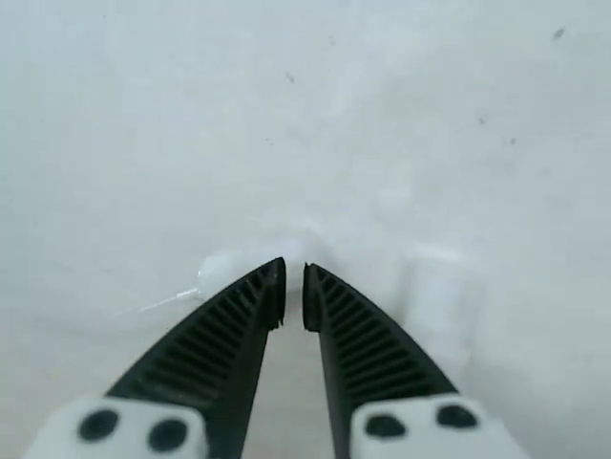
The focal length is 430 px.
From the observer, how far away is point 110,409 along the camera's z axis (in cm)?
7.7

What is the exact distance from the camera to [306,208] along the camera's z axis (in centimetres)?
14.9

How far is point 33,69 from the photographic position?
0.173 m

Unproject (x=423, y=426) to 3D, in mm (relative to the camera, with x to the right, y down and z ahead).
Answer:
(21, 35, 76)

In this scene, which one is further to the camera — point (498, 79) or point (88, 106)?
point (88, 106)

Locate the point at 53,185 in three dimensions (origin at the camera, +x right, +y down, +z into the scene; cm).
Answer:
(-10.3, -1.6, 18.2)

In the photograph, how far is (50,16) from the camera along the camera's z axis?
0.165 metres

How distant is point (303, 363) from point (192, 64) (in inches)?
4.56

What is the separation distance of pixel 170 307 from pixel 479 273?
11.9 centimetres

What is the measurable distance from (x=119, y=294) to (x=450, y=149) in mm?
143

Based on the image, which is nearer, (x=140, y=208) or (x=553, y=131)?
(x=553, y=131)

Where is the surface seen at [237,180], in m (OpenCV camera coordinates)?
(-0.022, -0.016, 0.154)

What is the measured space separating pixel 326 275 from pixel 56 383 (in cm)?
16.5

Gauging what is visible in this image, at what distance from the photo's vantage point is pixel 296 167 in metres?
0.147

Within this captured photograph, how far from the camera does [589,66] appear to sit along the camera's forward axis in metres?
0.111

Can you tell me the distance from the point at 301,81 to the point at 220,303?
0.074 m

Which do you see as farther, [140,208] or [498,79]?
[140,208]

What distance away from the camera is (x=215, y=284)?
0.534 ft

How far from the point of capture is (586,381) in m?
0.134

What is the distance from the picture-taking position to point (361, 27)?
0.422 feet
